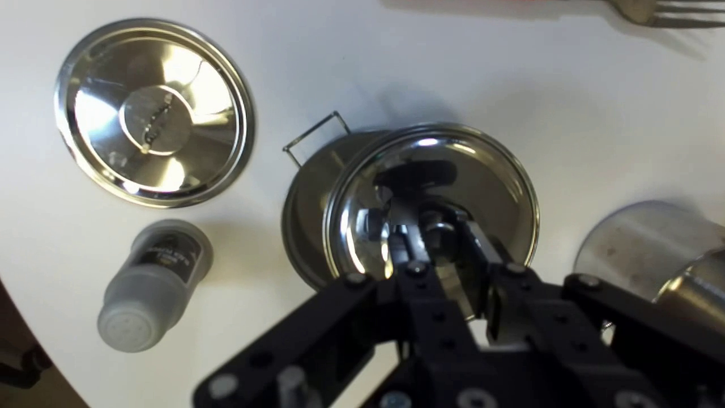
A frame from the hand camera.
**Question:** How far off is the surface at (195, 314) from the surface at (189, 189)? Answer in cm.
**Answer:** ~8.5 cm

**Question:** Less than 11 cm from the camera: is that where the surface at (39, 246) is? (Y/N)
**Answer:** N

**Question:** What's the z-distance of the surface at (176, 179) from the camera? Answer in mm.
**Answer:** ~231 mm

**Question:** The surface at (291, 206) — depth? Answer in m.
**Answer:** ~0.206 m

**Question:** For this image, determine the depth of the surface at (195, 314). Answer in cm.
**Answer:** ~26.4 cm

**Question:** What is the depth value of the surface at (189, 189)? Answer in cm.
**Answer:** ~23.3 cm

